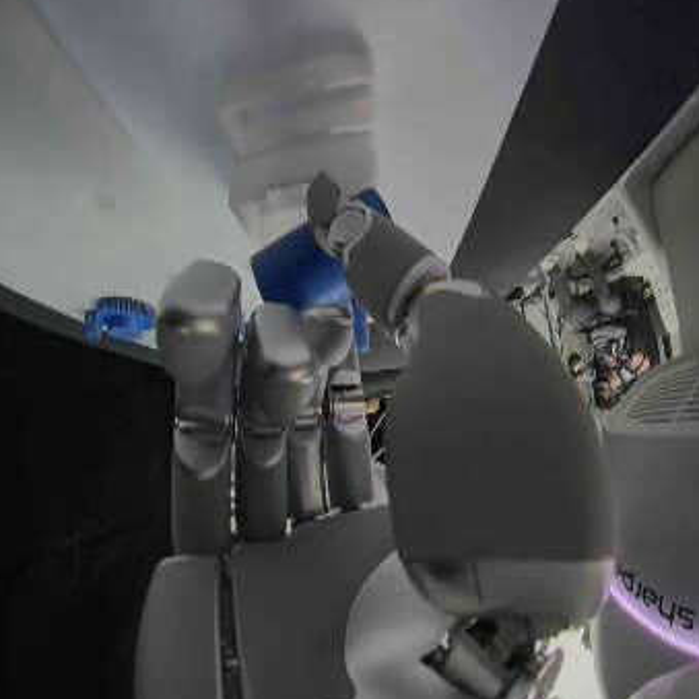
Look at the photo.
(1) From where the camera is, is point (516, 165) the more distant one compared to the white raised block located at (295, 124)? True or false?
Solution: True
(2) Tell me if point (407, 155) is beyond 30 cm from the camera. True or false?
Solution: False
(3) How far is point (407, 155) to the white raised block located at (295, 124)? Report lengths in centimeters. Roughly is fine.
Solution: 5
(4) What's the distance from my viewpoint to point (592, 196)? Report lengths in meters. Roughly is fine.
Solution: 0.13
